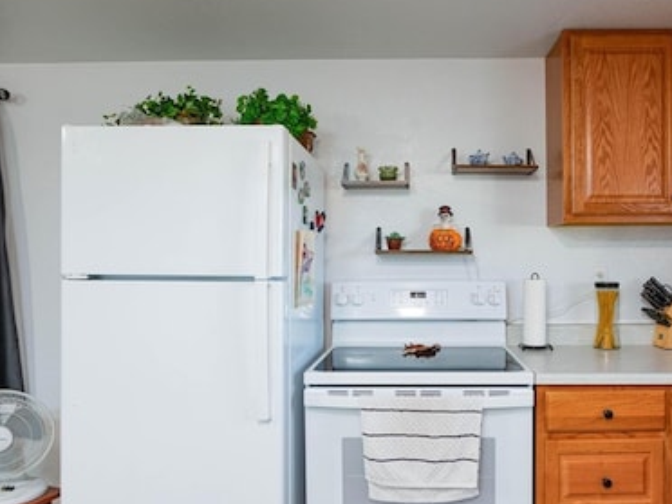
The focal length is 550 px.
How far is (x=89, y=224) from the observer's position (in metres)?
1.89

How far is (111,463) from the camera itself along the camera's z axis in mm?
1880

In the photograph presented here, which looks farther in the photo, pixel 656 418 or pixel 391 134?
pixel 391 134

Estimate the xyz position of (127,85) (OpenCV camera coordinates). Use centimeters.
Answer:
(-99, -80, 283)

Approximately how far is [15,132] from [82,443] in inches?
68.0

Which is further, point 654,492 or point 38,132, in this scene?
point 38,132

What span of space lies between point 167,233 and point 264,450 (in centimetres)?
77

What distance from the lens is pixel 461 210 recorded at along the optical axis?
103 inches

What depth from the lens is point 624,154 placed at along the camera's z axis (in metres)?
2.17

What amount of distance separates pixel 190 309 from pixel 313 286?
599 millimetres

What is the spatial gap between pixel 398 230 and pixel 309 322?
0.69 m

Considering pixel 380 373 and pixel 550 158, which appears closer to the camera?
pixel 380 373

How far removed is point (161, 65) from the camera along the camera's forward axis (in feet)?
9.21

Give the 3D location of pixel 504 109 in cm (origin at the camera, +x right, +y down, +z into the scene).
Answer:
(83, -69, 259)

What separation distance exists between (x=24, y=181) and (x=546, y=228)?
101 inches

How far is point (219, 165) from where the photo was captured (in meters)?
1.83

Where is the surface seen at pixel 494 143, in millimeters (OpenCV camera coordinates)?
(774, -524, 2593)

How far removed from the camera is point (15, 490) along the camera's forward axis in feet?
7.44

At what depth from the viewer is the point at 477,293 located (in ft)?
8.10

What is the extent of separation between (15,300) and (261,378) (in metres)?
1.73

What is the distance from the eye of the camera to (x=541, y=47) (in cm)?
243
